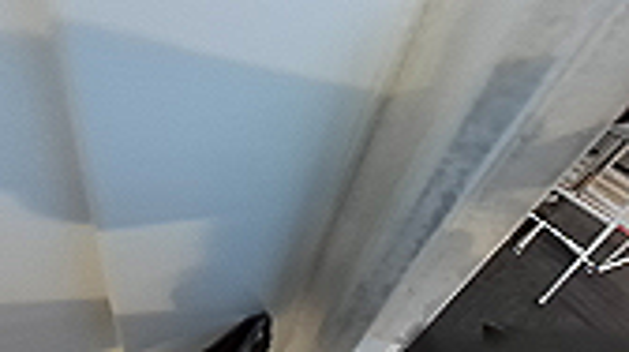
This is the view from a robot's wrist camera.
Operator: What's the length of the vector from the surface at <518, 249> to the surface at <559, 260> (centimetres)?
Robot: 21.6 centimetres.
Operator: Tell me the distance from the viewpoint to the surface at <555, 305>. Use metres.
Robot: 1.442 metres.
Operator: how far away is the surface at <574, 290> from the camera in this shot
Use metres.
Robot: 1.532 metres.
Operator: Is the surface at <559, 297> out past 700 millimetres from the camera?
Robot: Yes.
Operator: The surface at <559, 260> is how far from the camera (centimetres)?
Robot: 167.0 centimetres.
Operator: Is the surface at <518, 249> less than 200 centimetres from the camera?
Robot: Yes.
